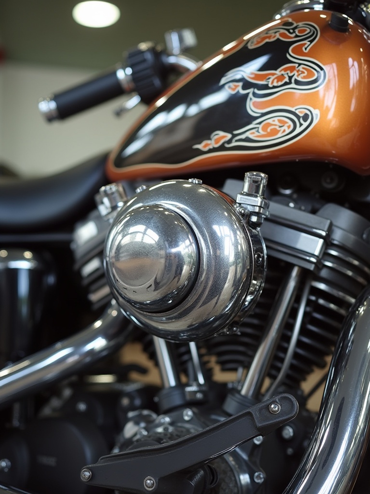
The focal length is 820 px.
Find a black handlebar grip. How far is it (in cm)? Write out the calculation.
Position in the image: (85, 95)
Opposite edges: (41, 112), (128, 78)
Apparent size = sqrt((128 - 41)^2 + (112 - 78)^2) = 93 px
Actual size ≈ 13.7 cm
Depth = focal length * actual size / apparent size = 820 * 13.7 / 93 = 120.8 cm
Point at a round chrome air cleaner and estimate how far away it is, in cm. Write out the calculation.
Position in the image: (181, 260)
Opposite edges: (137, 193), (226, 326)
Apparent size = sqrt((226 - 137)^2 + (326 - 193)^2) = 160 px
Actual size ≈ 15.4 cm
Depth = focal length * actual size / apparent size = 820 * 15.4 / 160 = 78.9 cm
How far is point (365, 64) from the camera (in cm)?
85.0
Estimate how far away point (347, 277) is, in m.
0.89
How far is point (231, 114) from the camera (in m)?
0.90
